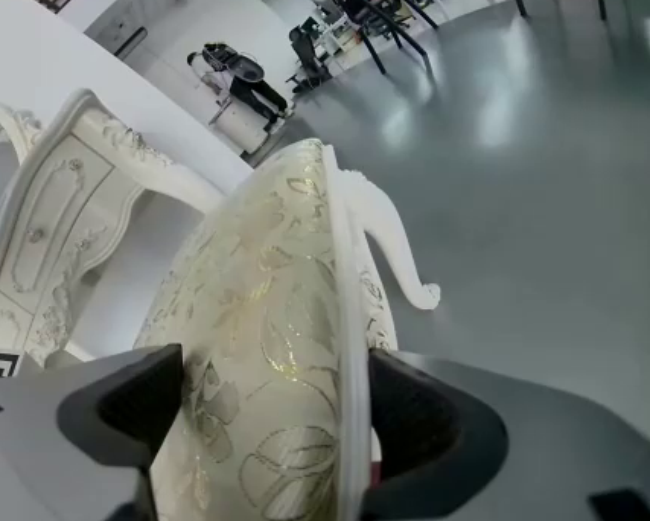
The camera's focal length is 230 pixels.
Looking through the camera, the point at (454, 188) is about 23 in away.
The real-world distance between the point at (131, 310) and the point at (315, 58) is approximately 144 in.
Along the camera's viewing axis, the point at (131, 310) is 29 in out.
